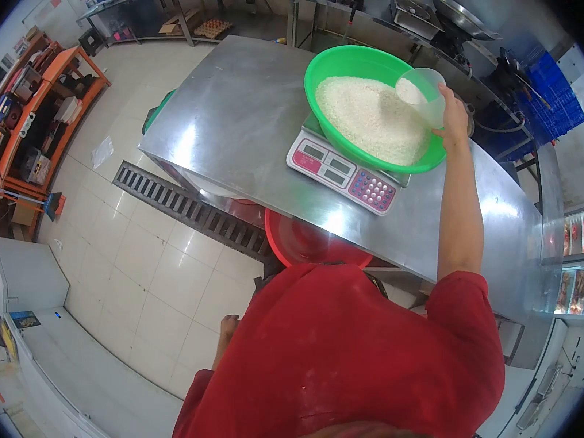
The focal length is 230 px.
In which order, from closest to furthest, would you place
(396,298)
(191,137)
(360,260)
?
(191,137), (360,260), (396,298)

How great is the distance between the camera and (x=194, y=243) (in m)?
1.403

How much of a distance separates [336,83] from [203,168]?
1.470 ft

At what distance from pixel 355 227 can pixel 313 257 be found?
53.3 cm

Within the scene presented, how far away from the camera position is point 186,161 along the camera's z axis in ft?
2.062

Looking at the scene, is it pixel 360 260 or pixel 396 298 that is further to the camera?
pixel 396 298

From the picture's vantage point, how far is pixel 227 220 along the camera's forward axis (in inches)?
57.21

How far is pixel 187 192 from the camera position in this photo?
57.34 inches

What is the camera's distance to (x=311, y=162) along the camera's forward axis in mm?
591

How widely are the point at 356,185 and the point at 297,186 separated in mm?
169

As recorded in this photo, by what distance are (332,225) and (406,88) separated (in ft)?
1.377

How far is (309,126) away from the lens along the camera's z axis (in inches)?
21.84

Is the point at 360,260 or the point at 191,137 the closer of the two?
the point at 191,137

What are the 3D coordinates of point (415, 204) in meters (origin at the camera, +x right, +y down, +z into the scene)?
(0.408, -0.050, 0.661)

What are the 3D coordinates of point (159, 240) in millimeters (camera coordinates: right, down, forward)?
(-932, 150, 1381)

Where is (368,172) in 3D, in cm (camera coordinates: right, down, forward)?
(20.6, -12.6, 57.0)

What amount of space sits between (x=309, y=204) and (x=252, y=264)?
0.868 meters

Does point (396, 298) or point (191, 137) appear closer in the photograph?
point (191, 137)

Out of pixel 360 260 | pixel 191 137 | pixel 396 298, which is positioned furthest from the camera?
pixel 396 298

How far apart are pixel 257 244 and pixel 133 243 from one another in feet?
3.184

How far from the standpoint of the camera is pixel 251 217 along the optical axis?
1.377 m

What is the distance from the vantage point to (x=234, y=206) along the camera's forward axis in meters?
1.351

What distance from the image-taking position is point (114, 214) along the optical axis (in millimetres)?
1392
